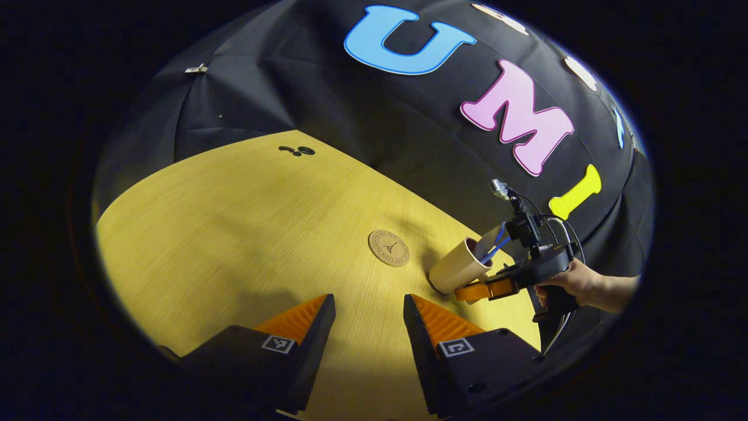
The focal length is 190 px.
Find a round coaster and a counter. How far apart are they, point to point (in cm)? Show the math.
Round coaster: pixel (388, 248), depth ≈ 33.4 cm
Counter: pixel (234, 234), depth ≈ 19.8 cm
Gap across the image ≈ 21.7 cm
Depth gap = 33.4 − 19.8 = 13.6 cm
Distance = √(gap across the image² + depth gap²) = √(21.7² + 13.6²) = 25.6 cm
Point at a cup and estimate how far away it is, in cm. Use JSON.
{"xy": [460, 266], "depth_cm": 26.8}
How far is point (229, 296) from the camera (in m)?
0.137
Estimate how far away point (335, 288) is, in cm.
22.1
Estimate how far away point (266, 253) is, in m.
0.207
